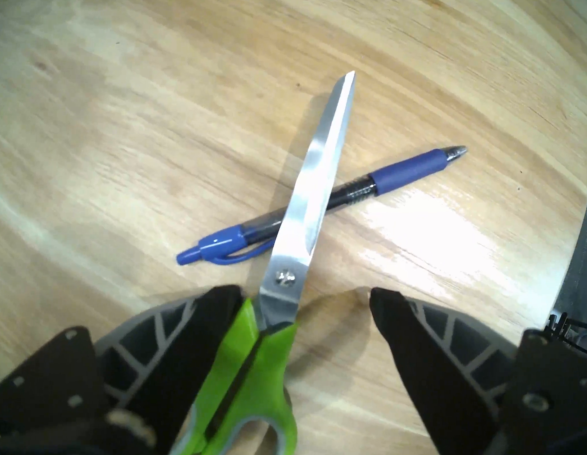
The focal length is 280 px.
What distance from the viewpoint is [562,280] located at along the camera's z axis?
0.131 metres

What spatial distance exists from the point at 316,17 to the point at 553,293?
20.1cm

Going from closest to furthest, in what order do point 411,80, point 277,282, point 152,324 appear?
1. point 152,324
2. point 277,282
3. point 411,80

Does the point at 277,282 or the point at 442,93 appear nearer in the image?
the point at 277,282

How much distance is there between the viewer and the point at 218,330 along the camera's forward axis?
10.2cm

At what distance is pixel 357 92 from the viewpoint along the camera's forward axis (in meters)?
0.132

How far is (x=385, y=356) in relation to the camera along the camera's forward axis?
0.398 ft

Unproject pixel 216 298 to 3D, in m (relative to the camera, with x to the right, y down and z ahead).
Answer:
(-0.029, 0.027, 0.106)

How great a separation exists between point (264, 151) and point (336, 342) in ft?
0.300

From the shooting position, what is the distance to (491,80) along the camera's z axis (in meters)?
0.139

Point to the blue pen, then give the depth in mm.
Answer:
(402, 173), 118 mm

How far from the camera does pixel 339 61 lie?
0.437 feet

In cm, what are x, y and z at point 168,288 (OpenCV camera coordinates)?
(-5.4, 2.6, 11.8)

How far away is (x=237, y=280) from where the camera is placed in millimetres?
120

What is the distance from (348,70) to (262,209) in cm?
8.3

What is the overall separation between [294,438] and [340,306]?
58mm

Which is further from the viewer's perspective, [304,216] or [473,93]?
[473,93]

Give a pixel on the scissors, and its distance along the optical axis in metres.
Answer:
(311,190), 0.114 metres

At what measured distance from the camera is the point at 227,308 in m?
0.109
